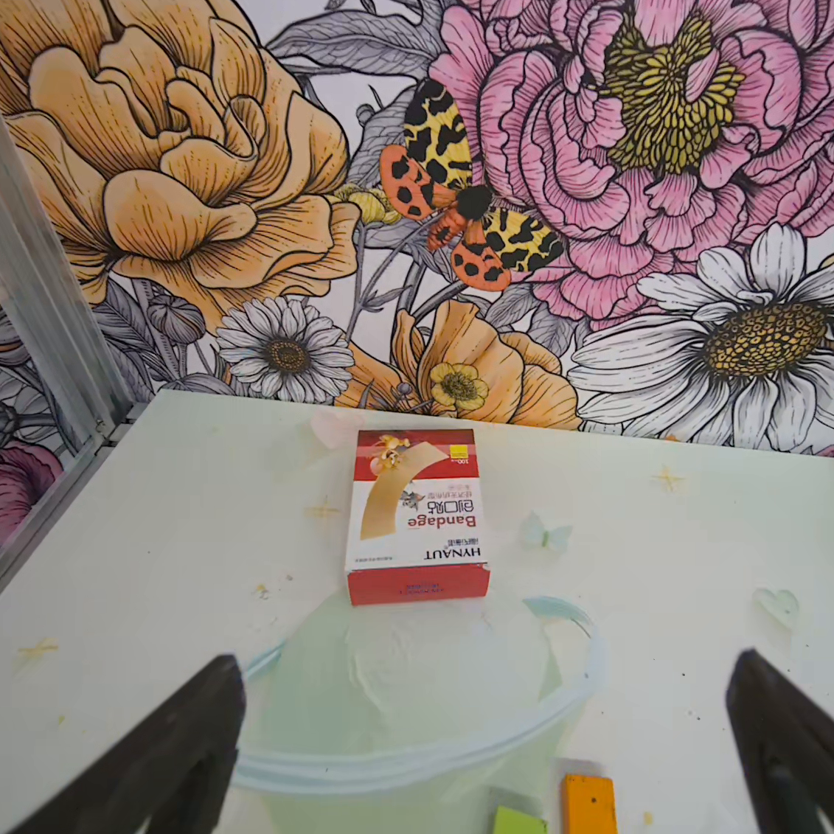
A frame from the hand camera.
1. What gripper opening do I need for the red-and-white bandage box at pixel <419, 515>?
10 centimeters.
